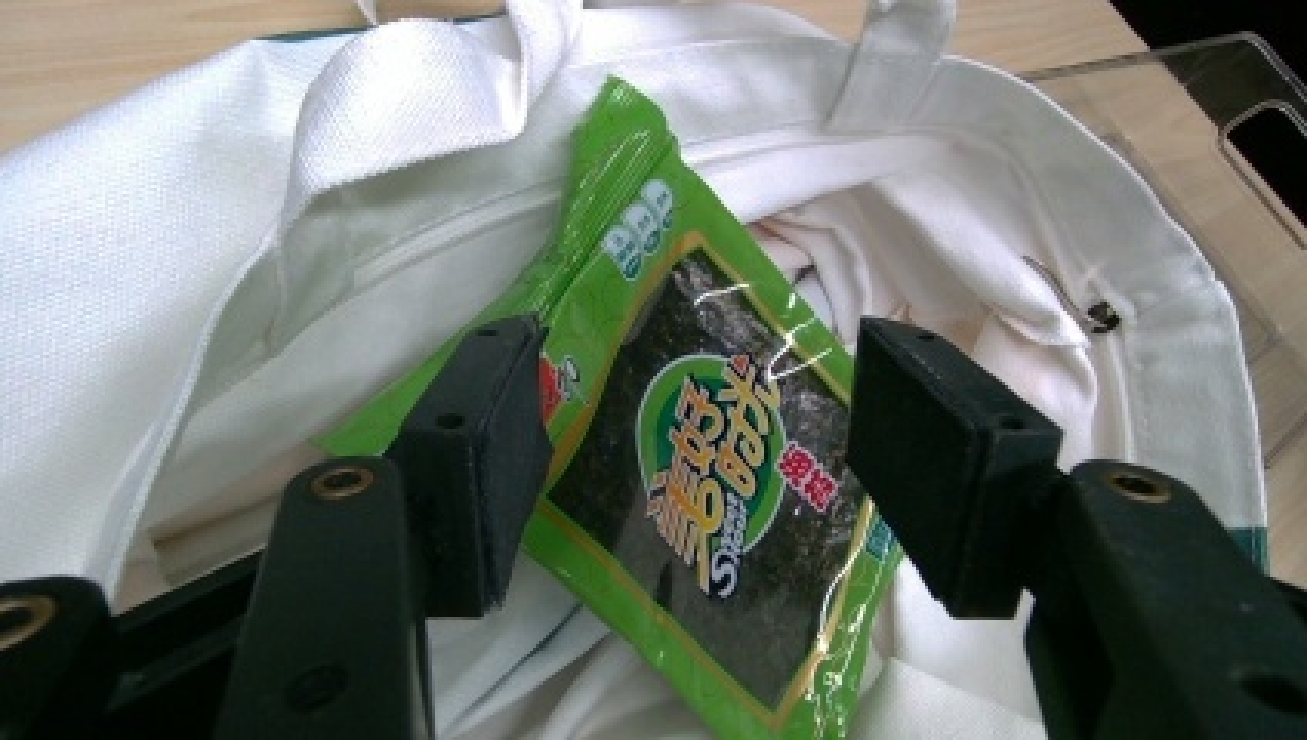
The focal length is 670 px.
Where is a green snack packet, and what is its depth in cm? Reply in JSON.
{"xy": [704, 528], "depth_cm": 16.1}
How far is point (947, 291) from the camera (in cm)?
23.2
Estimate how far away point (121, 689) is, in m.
0.061
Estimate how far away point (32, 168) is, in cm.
11.3
